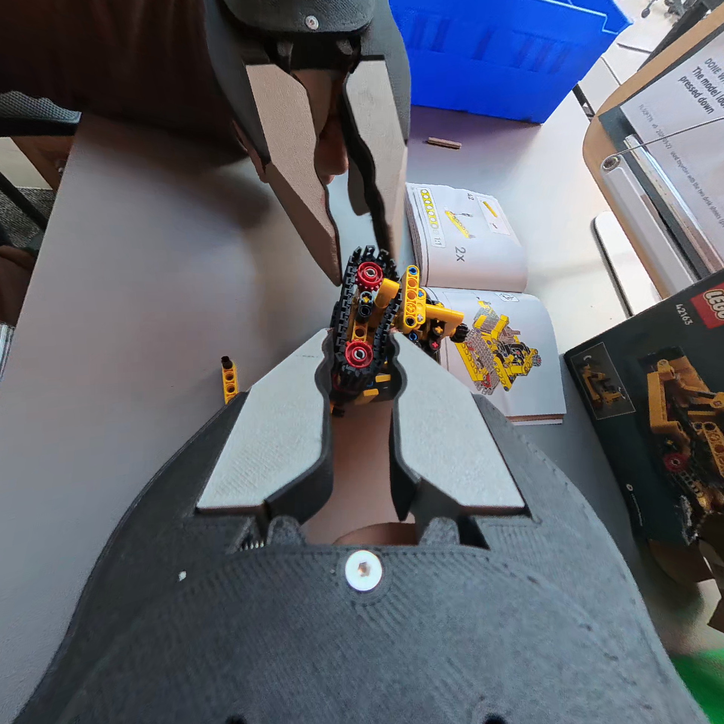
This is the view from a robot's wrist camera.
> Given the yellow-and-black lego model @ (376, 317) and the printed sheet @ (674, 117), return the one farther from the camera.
printed sheet
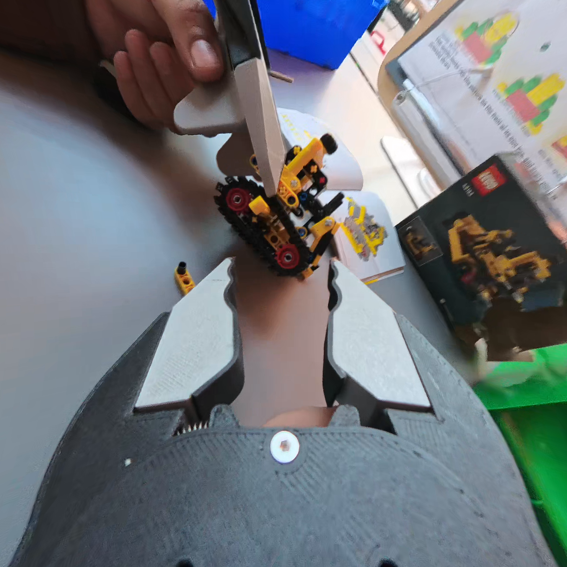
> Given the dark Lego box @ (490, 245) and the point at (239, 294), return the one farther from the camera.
dark Lego box @ (490, 245)
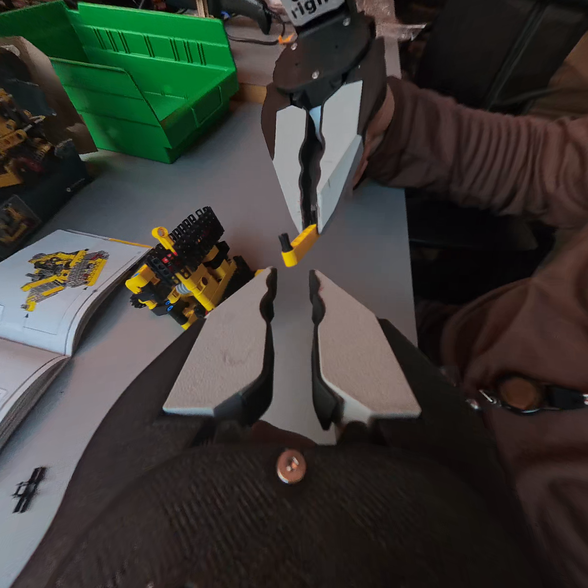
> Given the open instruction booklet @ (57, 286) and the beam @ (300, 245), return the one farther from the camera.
open instruction booklet
